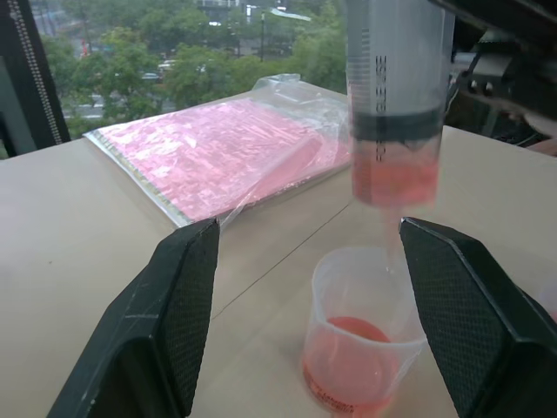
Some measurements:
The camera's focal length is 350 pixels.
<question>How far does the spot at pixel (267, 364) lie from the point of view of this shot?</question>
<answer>About 0.236 m.</answer>
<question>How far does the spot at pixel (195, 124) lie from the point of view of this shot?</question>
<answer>About 0.502 m.</answer>
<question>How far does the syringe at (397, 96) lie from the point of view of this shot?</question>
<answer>About 0.136 m.</answer>
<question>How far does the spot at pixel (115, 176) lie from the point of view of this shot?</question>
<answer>About 0.432 m.</answer>
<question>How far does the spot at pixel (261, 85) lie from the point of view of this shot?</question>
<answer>About 0.636 m.</answer>
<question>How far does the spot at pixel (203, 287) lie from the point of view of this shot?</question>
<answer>About 0.083 m.</answer>
